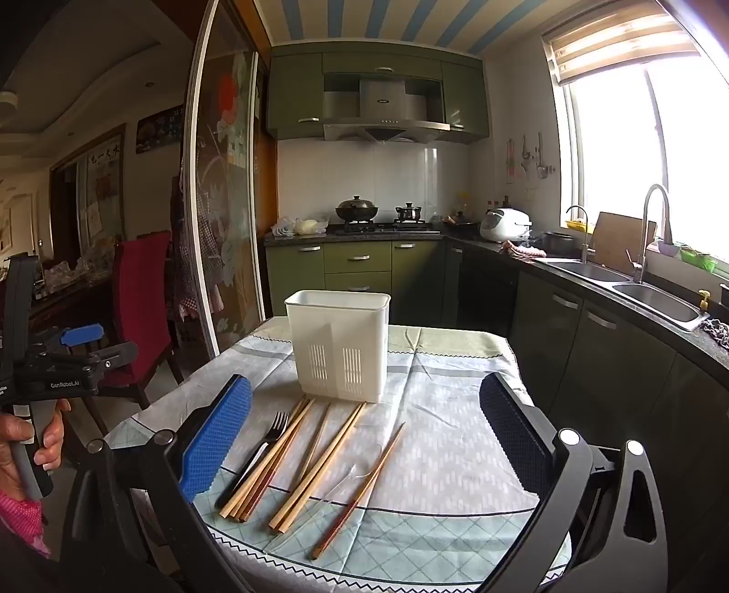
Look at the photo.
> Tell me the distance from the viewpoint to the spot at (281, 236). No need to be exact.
~2.0 m.
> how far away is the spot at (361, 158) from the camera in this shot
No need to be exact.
~2.2 m.
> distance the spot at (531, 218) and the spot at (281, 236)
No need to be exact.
~1.8 m.
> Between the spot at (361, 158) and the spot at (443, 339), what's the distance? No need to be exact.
~2.1 m.
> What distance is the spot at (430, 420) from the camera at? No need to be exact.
~0.4 m.
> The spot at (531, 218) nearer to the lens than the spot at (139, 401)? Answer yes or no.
No.
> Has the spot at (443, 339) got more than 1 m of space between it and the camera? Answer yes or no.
No.
